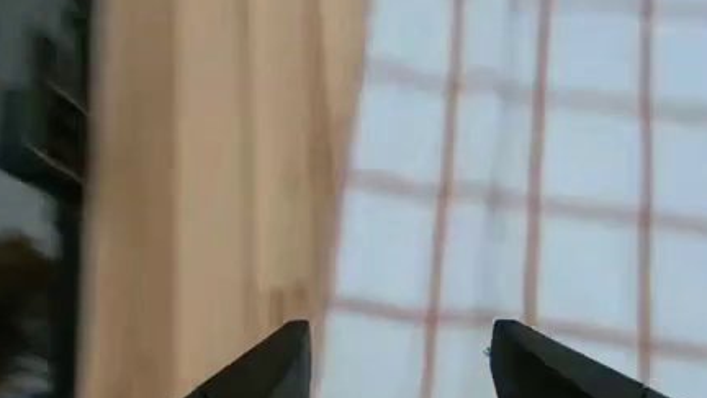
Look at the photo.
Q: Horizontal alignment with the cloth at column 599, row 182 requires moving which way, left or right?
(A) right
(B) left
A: A
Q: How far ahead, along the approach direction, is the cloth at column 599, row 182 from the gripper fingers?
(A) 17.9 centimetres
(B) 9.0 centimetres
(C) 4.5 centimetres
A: A
